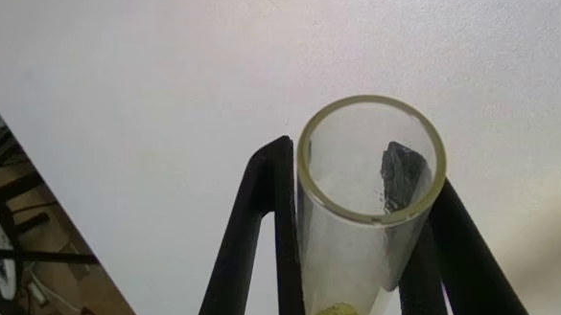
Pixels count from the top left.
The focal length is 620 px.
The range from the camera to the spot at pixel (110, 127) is 15.0 inches.
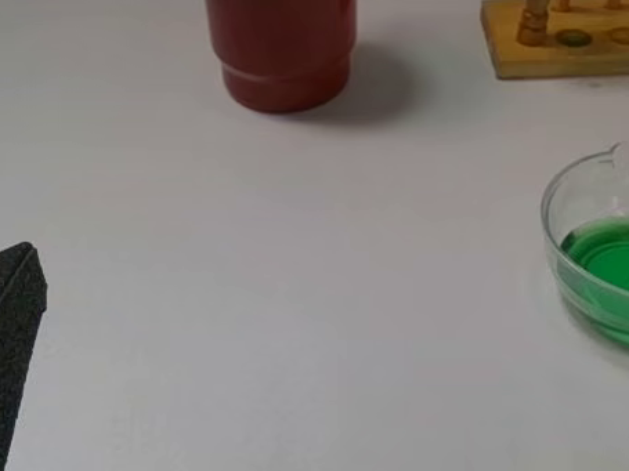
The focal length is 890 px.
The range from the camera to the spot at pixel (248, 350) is 14.4 inches.
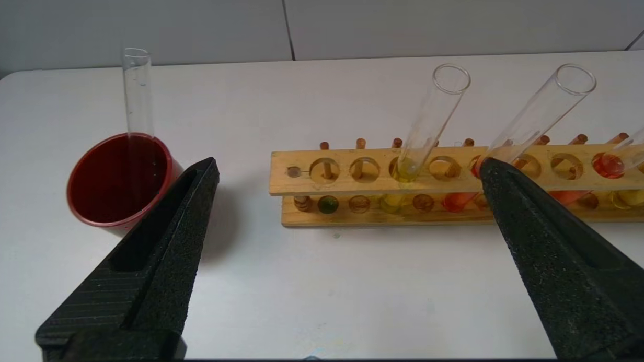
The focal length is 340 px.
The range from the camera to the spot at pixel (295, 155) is 10.4 inches.
